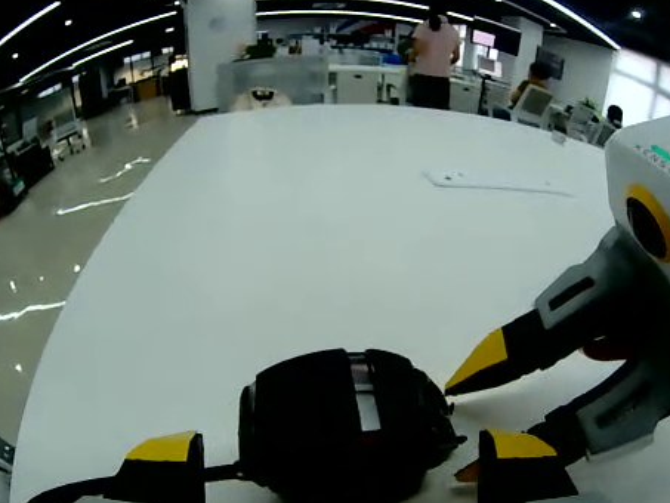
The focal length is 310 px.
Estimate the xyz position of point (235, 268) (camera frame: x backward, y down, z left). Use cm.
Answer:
(-27.2, 1.4, 8.9)

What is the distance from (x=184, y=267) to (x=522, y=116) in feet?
11.62

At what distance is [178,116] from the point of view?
14.181 ft

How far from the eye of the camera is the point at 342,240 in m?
0.31

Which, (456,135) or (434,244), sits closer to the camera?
(434,244)

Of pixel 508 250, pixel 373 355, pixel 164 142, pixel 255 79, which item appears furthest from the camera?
pixel 164 142

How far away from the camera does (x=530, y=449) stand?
72 mm

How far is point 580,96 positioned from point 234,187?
21.748 ft

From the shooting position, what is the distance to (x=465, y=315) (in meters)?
0.23

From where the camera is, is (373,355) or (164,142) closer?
(373,355)

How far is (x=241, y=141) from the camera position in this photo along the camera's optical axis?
1.883 ft

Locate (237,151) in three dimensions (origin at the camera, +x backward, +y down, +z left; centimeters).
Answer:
(-52.2, -18.0, 17.4)

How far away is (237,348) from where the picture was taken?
0.20 m

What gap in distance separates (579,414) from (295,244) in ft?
0.87

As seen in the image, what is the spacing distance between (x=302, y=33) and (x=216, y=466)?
6.08 metres

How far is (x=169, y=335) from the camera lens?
0.693ft

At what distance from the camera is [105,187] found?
2.43m

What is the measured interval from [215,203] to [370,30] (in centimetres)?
585.2

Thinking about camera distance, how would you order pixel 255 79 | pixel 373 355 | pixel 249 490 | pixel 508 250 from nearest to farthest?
pixel 373 355 → pixel 249 490 → pixel 508 250 → pixel 255 79

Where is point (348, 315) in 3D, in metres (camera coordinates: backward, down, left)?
(-0.231, 0.048, -0.010)

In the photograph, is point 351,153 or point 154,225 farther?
point 351,153

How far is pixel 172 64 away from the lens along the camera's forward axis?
4.37 metres

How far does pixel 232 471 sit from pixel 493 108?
375.1cm
